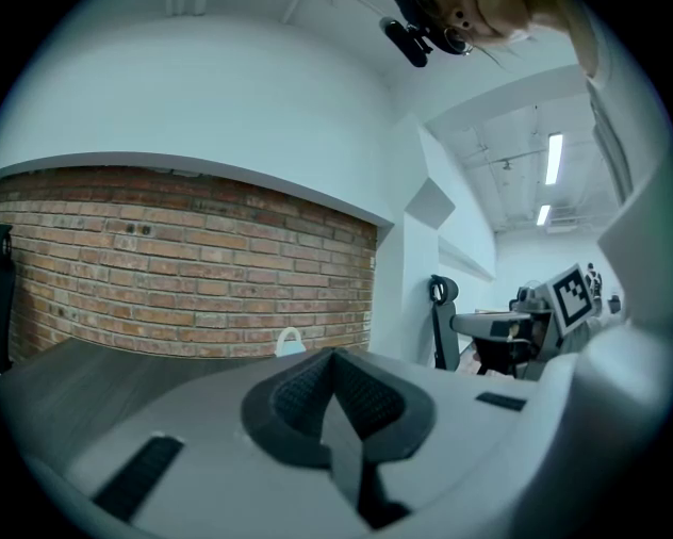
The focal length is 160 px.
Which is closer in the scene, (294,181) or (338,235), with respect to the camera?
(294,181)

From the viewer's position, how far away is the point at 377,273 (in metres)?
0.886

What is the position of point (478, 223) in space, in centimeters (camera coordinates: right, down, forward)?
(238.0, -77.7, 212.9)

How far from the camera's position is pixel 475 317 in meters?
0.155

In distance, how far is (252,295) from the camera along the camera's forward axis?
21.96 inches

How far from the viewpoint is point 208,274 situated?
472mm

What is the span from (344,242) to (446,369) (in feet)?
2.599

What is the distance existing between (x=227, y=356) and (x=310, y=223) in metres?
0.641

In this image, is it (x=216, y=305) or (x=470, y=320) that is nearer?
(x=470, y=320)

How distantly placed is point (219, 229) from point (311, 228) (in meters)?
0.371

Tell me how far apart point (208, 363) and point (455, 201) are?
1471 mm

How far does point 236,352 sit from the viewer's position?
509 millimetres

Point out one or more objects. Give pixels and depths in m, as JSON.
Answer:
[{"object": "red brick wall", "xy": [186, 262], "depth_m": 0.431}]

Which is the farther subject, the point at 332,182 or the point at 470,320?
the point at 332,182

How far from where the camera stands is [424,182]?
0.669 meters

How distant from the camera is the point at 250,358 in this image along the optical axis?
1.729ft

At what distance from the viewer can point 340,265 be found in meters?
0.778

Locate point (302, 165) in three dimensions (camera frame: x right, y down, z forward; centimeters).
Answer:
(-12.5, -39.0, 53.4)
